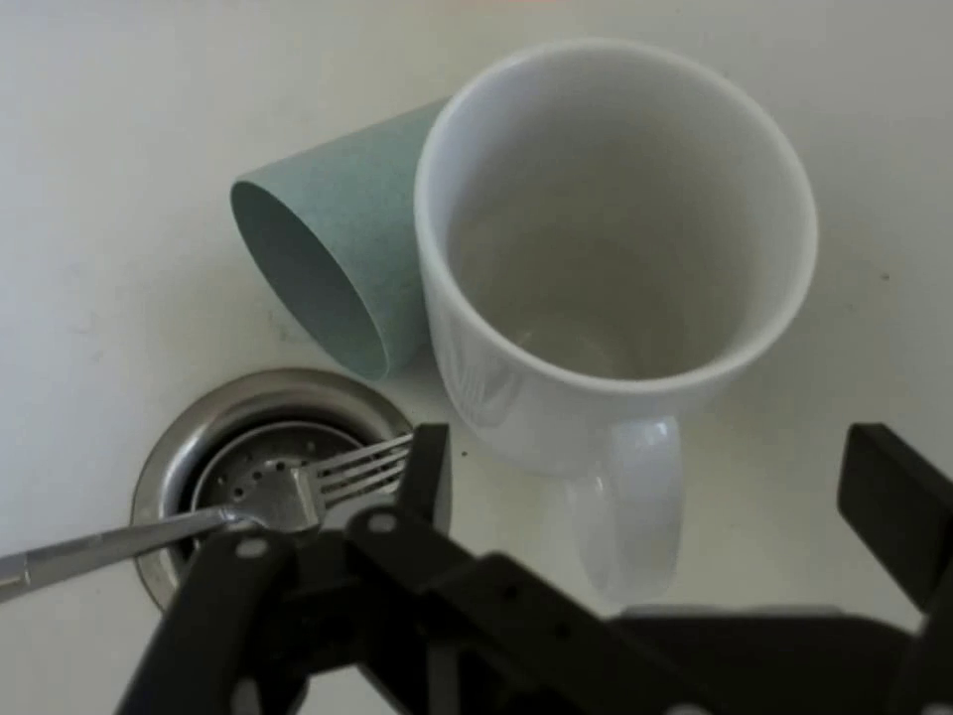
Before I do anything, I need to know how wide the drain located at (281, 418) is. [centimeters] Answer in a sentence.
The real-world width of the drain located at (281, 418) is close to 3.9 centimeters.
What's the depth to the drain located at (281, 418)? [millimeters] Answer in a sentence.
The drain located at (281, 418) has a depth from the camera of 289 millimeters.
